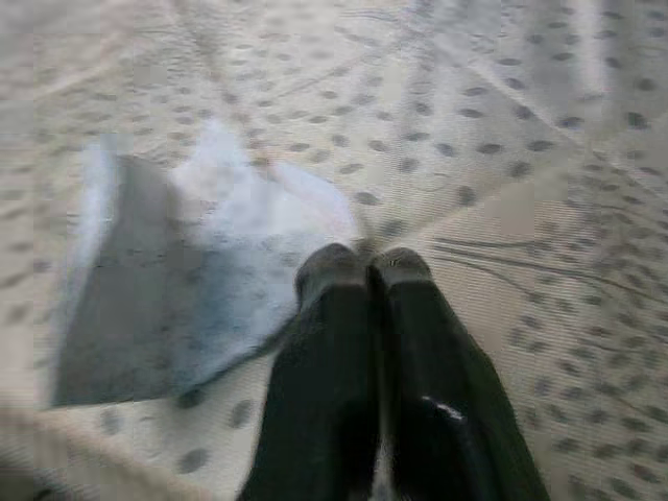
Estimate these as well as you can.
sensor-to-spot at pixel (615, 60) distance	17.1 centimeters.
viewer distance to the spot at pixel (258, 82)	21.0 centimeters.
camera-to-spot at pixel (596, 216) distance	12.8 centimeters.
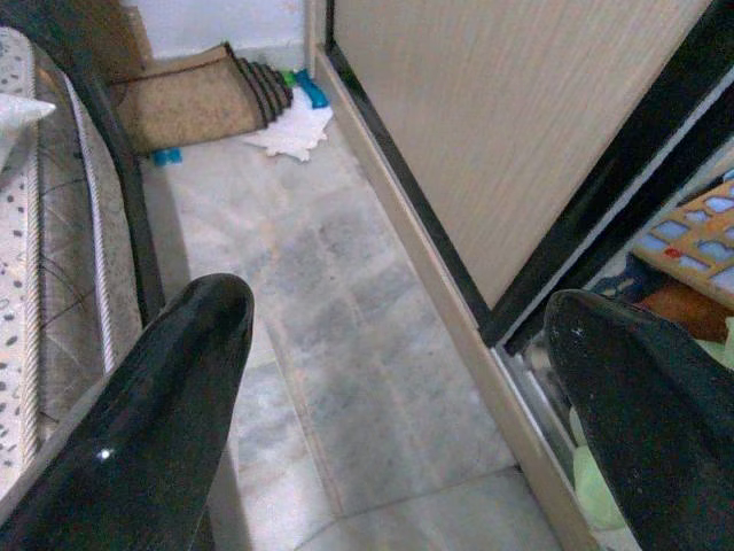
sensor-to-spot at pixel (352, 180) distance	101.9 centimeters.
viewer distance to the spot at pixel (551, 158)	52.5 centimeters.
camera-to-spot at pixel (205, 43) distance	105.7 centimeters.
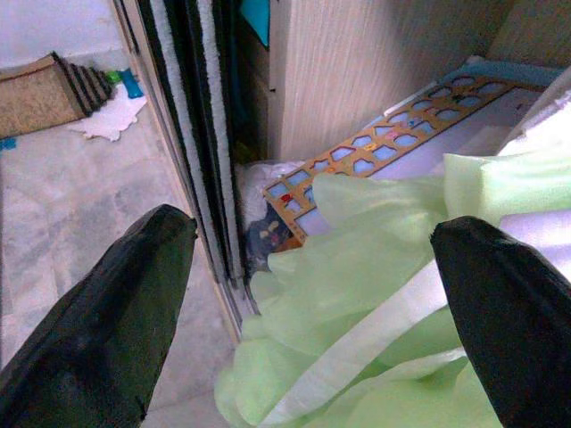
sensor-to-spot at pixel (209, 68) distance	31.1 centimeters.
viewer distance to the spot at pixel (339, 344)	25.4 centimeters.
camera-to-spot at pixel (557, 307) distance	6.1 centimeters.
